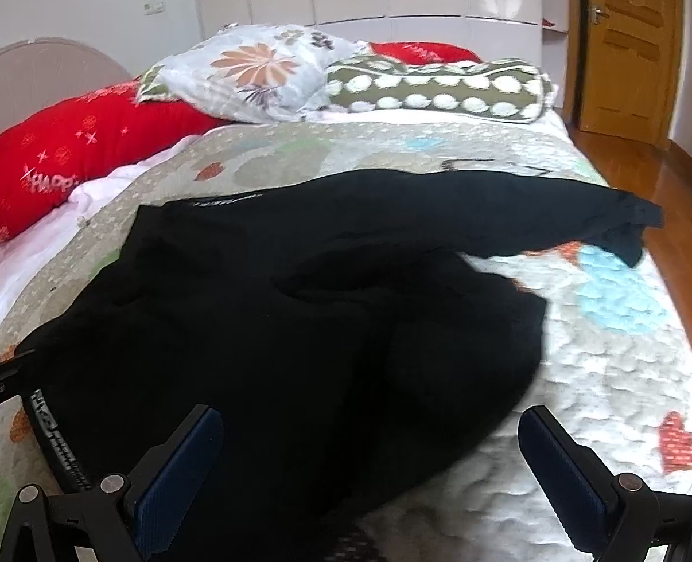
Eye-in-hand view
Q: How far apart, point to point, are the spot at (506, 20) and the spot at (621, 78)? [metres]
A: 1.117
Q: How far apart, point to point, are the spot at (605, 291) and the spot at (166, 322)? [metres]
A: 0.317
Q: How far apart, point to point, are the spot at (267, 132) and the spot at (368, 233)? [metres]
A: 0.424
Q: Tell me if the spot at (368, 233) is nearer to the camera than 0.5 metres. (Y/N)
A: Y
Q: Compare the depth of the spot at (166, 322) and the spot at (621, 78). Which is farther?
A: spot at (621, 78)
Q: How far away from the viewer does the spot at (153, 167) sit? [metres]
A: 0.563
